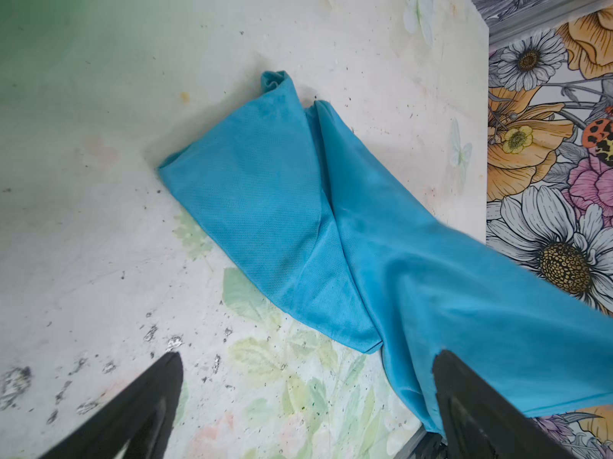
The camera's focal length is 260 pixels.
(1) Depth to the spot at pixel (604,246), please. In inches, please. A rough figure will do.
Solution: 20
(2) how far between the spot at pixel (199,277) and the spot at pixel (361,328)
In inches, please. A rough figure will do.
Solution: 7
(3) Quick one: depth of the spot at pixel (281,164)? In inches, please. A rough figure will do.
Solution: 8
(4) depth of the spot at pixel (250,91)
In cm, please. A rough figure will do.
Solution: 20
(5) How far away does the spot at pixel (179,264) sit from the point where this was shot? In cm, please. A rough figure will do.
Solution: 17
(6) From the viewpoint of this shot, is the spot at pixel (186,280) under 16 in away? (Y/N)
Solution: Y
